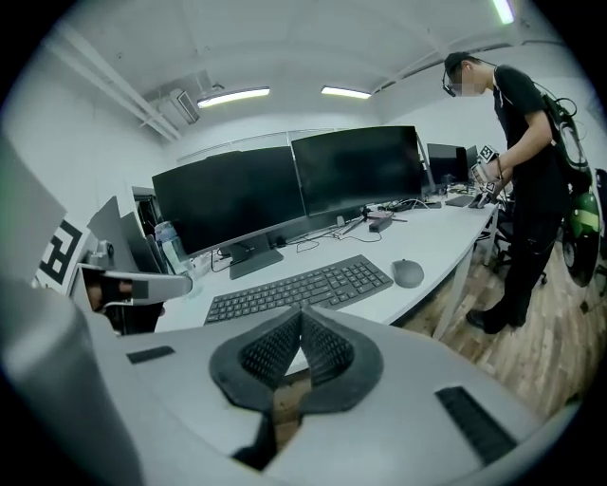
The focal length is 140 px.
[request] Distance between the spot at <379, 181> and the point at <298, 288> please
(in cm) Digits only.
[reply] 61.4
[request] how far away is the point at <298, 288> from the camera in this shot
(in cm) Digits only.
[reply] 31.7
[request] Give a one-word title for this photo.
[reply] Workstation
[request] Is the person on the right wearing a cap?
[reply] Yes, a dark cap.
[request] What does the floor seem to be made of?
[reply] The floor seems to be made of wood or wood-look planks.
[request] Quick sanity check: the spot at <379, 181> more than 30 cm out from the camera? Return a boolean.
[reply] true
